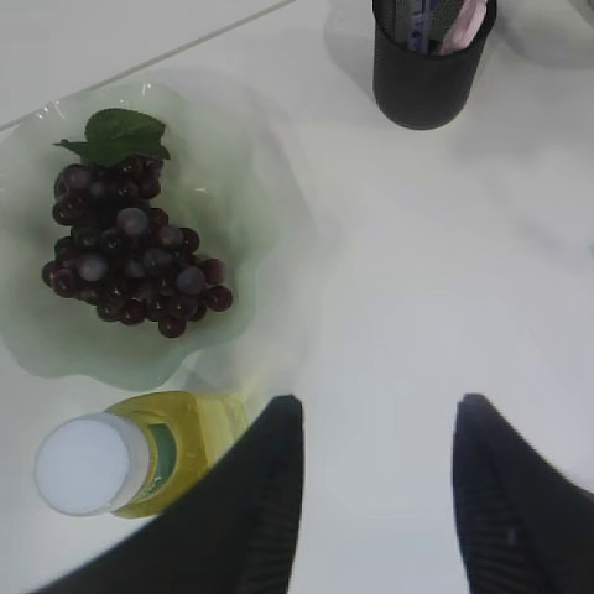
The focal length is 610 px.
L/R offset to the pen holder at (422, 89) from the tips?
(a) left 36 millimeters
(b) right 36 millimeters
(b)
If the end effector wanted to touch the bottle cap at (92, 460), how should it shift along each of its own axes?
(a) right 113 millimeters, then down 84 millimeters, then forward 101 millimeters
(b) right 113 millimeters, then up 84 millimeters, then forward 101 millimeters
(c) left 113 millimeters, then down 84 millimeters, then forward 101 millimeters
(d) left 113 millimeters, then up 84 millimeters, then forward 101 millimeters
(c)
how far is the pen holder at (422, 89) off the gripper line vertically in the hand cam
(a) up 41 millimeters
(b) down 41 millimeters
(a)
